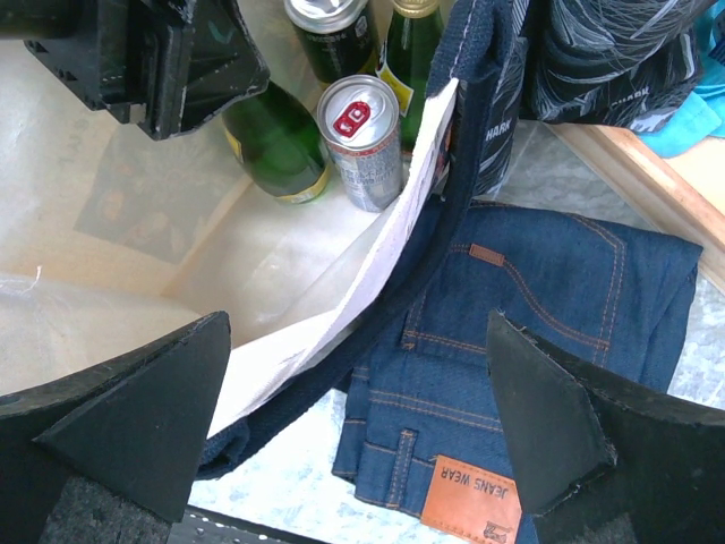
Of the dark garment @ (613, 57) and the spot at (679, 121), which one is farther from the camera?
spot at (679, 121)

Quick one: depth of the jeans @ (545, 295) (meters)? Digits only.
0.352

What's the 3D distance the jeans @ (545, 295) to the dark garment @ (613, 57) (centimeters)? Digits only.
18.5

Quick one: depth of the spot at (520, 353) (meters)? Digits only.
0.115

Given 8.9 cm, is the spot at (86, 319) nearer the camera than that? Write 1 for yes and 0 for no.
0

